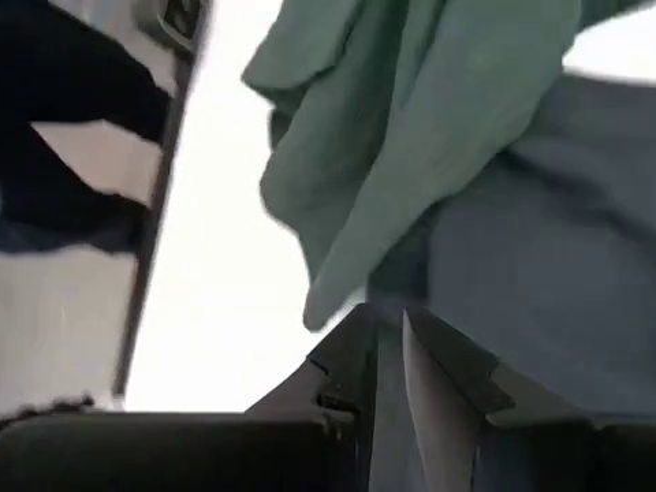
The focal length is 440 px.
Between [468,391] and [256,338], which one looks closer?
[468,391]

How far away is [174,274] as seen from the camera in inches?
14.08

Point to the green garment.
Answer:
(350,280)

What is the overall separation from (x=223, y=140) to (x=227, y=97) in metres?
0.036

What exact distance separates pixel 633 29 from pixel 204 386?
0.377 m

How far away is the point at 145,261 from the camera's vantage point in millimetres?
368

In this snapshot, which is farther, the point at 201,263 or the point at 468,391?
the point at 201,263

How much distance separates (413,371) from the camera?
95 mm

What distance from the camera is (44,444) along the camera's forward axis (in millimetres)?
36

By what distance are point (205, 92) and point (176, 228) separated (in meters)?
0.116

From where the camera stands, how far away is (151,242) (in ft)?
1.209

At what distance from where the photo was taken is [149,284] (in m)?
0.364

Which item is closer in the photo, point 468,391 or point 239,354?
point 468,391

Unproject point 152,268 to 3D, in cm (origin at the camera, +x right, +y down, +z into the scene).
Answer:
(-14.3, 1.8, 36.5)

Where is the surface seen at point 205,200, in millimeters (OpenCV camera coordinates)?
(-97, -36, 357)

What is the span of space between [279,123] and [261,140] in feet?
0.063

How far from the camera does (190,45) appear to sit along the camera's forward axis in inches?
14.37

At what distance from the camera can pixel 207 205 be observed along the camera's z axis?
1.167 ft

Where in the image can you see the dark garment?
[453,280]
